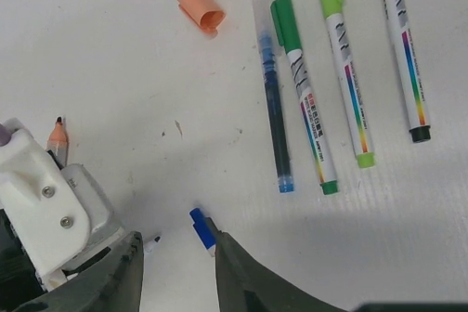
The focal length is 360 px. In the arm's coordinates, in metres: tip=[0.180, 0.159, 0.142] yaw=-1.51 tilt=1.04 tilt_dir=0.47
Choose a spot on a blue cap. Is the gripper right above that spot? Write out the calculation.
Blue cap: pixel (205, 236)
Where the gripper would land: (282, 230)
Offset right in the picture ≈ -0.055 m
Offset up in the picture ≈ -0.007 m
Picture right, in the arm's axes = (cos(yaw), sin(yaw)) = (cos(-1.51), sin(-1.51)) = (0.061, -0.998)
Picture up, in the arm's axes = (-sin(yaw), cos(yaw)) = (0.998, 0.061)
Move = offset right · picture right + offset up · picture up = -0.055 · (0.061, -0.998) + (-0.007) · (0.998, 0.061) = (-0.010, 0.054) m
New position = tip + move = (0.180, 0.159) + (-0.010, 0.054) = (0.170, 0.213) m
Distance to move = √((-0.010)² + 0.054²) = 0.055 m
Lined up (within 0.02 m)? 0.055 ≥ 0.02, so no
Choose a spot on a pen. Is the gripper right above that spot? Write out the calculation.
Pen: pixel (281, 8)
Where the gripper would land: (282, 230)
Offset right in the picture ≈ 0.006 m
Offset up in the picture ≈ 0.151 m
Picture right, in the arm's axes = (cos(yaw), sin(yaw)) = (cos(-1.51), sin(-1.51)) = (0.061, -0.998)
Picture up, in the arm's axes = (-sin(yaw), cos(yaw)) = (0.998, 0.061)
Move = offset right · picture right + offset up · picture up = 0.006 · (0.061, -0.998) + 0.151 · (0.998, 0.061) = (0.151, 0.003) m
New position = tip + move = (0.180, 0.159) + (0.151, 0.003) = (0.331, 0.162) m
Distance to move = √(0.151² + 0.003²) = 0.151 m
Lined up (within 0.02 m)? 0.151 ≥ 0.02, so no
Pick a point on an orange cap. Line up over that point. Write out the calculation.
Orange cap: pixel (197, 4)
Where the gripper would land: (282, 230)
Offset right in the picture ≈ -0.056 m
Offset up in the picture ≈ 0.169 m
Picture right, in the arm's axes = (cos(yaw), sin(yaw)) = (cos(-1.51), sin(-1.51)) = (0.061, -0.998)
Picture up, in the arm's axes = (-sin(yaw), cos(yaw)) = (0.998, 0.061)
Move = offset right · picture right + offset up · picture up = -0.056 · (0.061, -0.998) + 0.169 · (0.998, 0.061) = (0.165, 0.066) m
New position = tip + move = (0.180, 0.159) + (0.165, 0.066) = (0.345, 0.225) m
Distance to move = √(0.165² + 0.066²) = 0.178 m
Lined up to begin with (within 0.02 m)? 0.178 ≥ 0.02, so no
